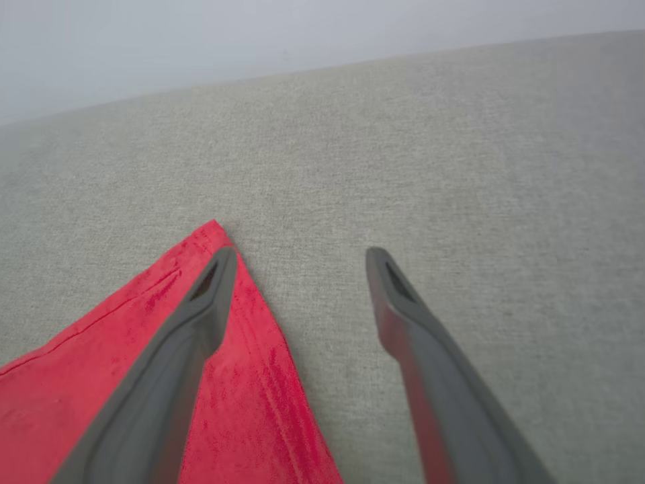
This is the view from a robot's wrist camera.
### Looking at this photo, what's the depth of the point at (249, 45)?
Looks like 44.9 cm.

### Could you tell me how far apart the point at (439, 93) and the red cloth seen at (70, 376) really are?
~31.8 cm

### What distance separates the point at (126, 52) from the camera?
I'd estimate 46.4 cm.

